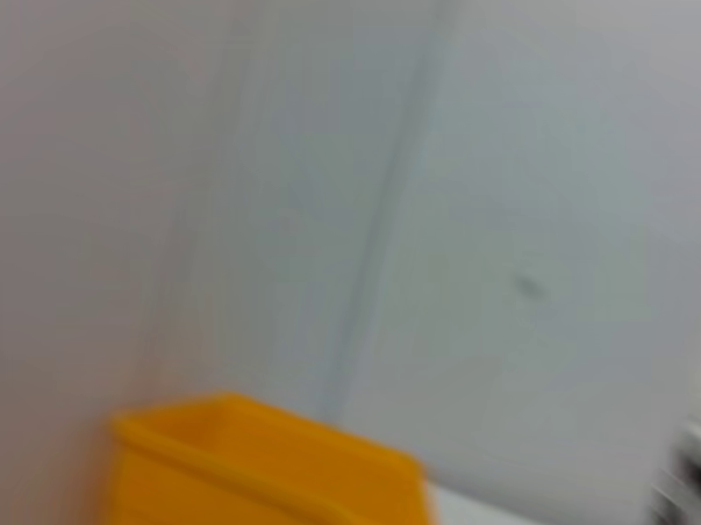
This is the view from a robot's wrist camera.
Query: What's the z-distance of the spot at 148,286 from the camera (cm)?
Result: Roughly 48.3 cm.
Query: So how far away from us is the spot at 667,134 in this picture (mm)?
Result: Roughly 802 mm.
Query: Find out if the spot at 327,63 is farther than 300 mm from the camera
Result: Yes.
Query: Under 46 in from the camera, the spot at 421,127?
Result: Yes.
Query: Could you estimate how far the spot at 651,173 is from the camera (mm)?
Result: Roughly 806 mm.
